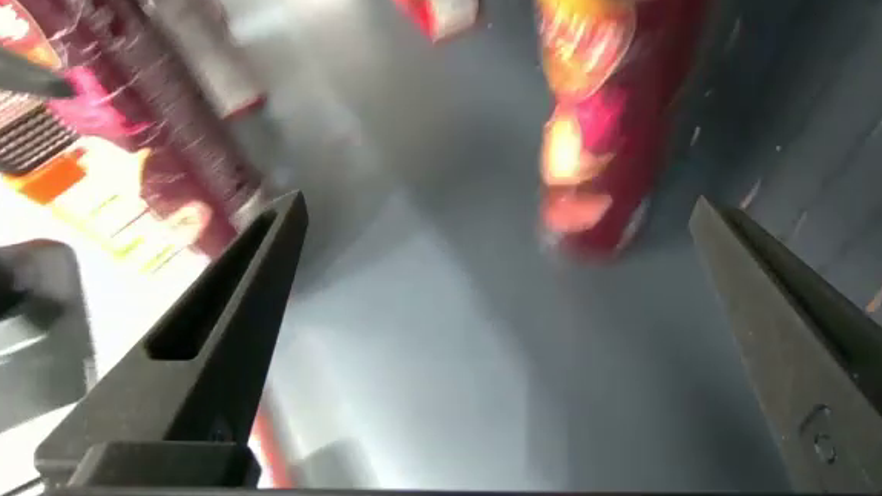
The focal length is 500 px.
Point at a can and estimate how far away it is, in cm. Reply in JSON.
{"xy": [62, 11], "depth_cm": 17.7}
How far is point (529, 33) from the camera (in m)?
0.41
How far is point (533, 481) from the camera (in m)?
0.26
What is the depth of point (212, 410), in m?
0.08
